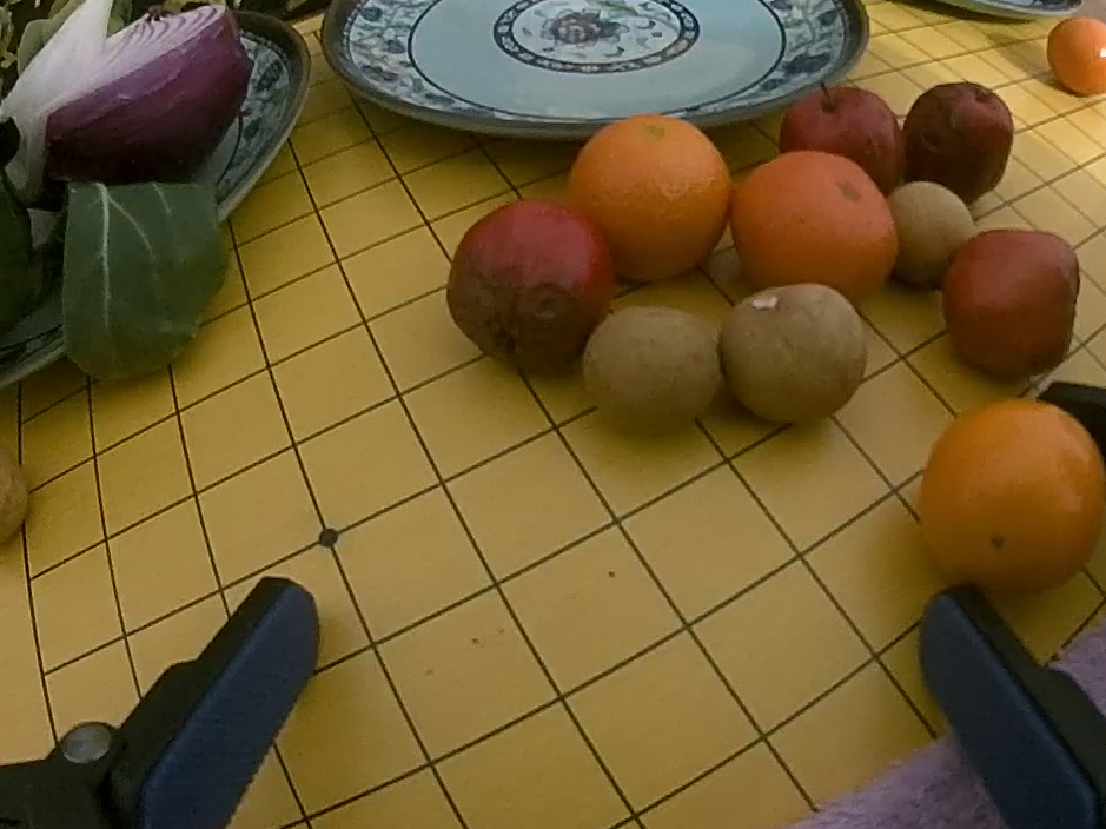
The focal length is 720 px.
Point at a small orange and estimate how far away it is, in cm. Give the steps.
Position in the image: (650, 183)
Edge pixels: (606, 127), (703, 259)
Size in pixels = sqrt((703 - 606)**2 + (259 - 127)**2) = 164 px
Real size ~ 3.4 cm
Distance from the camera = focal length * real size / size in pixels = 720 * 3.4 / 164 = 14.9 cm
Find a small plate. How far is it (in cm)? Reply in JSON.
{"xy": [560, 22], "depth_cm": 22.0}
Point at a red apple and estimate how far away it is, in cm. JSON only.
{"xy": [840, 119], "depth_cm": 15.2}
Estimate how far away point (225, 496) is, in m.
0.126
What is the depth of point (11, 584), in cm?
11.0
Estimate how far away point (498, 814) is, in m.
0.095
